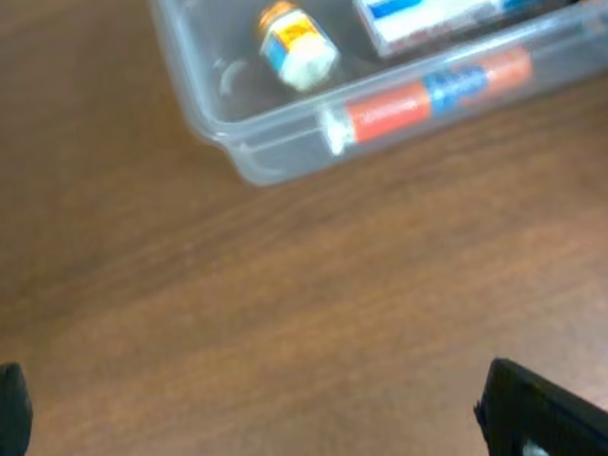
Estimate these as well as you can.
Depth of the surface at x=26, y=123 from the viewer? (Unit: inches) approximately 14.4 inches
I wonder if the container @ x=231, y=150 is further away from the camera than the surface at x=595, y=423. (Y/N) Y
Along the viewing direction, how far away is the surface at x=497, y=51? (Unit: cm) approximately 24.7 centimetres
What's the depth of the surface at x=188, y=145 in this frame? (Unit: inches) approximately 13.6 inches
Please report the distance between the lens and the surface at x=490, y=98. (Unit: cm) approximately 31.2 centimetres
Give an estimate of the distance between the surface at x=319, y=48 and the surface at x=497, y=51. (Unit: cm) approximately 11.9 centimetres
